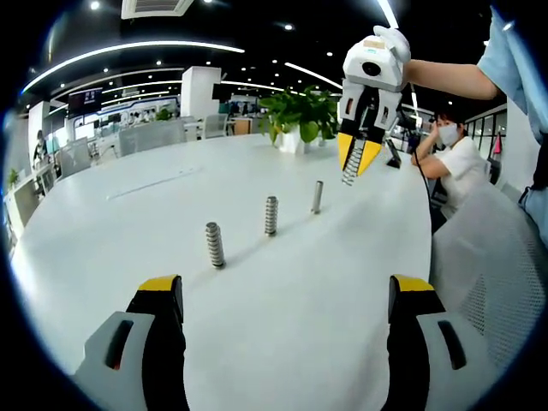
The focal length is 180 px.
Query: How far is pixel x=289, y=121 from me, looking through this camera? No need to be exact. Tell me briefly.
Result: 642mm from the camera.
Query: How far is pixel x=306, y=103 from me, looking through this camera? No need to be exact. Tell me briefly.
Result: 606mm from the camera.
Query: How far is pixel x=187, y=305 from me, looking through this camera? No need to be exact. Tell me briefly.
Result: 138mm from the camera.
